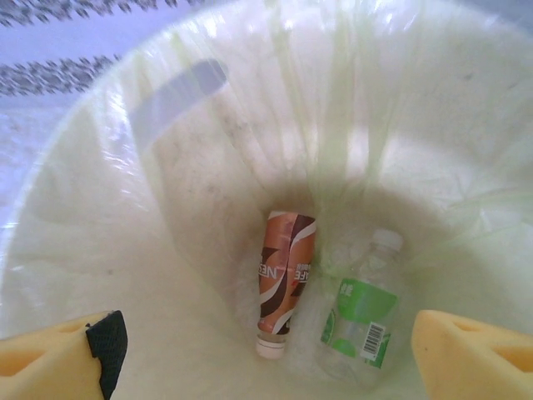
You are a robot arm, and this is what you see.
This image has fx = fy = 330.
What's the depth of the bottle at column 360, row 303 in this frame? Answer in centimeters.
Roughly 34.9 cm.

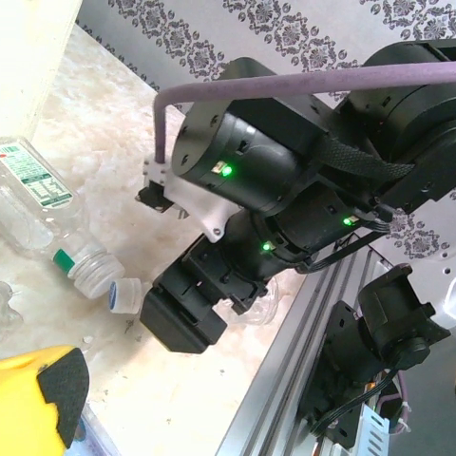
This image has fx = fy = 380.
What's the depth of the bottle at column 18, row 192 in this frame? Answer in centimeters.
Roughly 30.4 cm.

